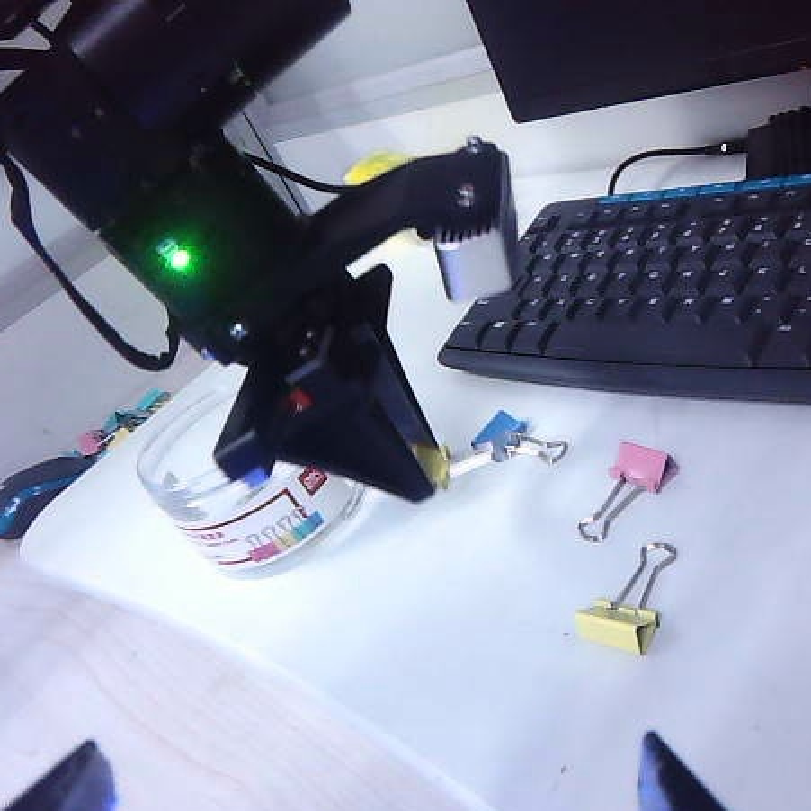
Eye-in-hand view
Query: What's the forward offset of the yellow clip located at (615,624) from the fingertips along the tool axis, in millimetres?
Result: 146 mm
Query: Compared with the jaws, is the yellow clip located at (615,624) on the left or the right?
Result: right
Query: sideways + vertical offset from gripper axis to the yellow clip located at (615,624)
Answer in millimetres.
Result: right 61 mm / down 125 mm
